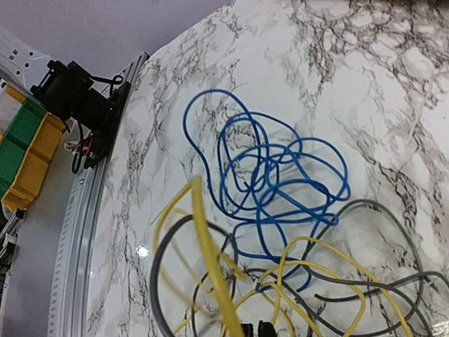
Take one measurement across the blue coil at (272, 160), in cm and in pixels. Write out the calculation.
True size ≈ 9.4 cm
Opposite edges: (209, 192), (318, 138)
Size in pixels = √((318 - 209)² + (192 - 138)²) = 122 px
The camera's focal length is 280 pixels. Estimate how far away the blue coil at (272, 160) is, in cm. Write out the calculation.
Depth = focal length × true size / size in pixels = 280 × 9.4 / 122 = 21.6 cm
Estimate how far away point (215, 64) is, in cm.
32.9
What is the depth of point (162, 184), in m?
0.266
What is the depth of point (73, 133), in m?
0.598
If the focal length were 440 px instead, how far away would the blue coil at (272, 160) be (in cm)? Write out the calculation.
Depth = focal length × true size / size in pixels = 440 × 9.4 / 122 = 33.9 cm
